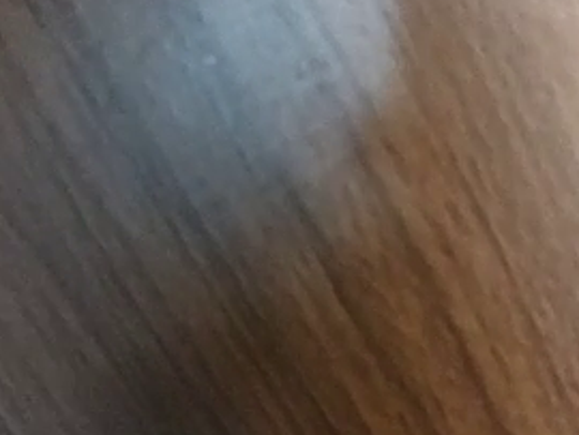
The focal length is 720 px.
What's the z-distance of point (41, 358) from the camera? Answer in a sentence. -> Point (41, 358) lies at roughly 8.7 cm from the camera.
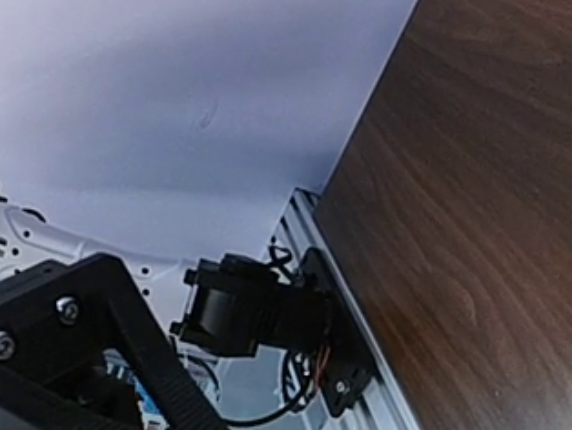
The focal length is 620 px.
What's the z-distance of point (170, 157) from the camera? Answer in a sentence. -> Point (170, 157) lies at roughly 71.1 cm from the camera.
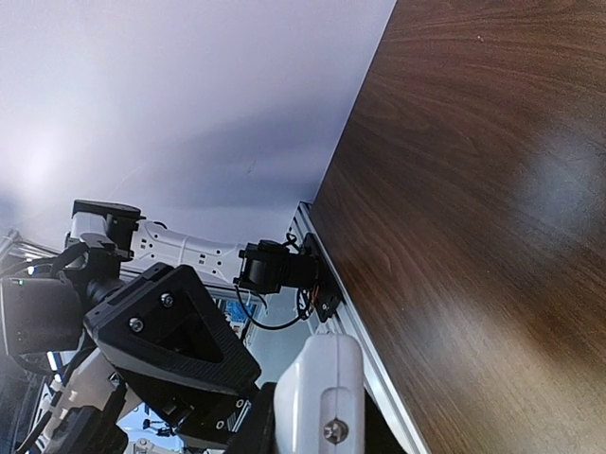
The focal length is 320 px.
What's the z-distance of point (265, 158) from the camera? Answer in a sentence. -> Point (265, 158) lies at roughly 67.6 cm from the camera.
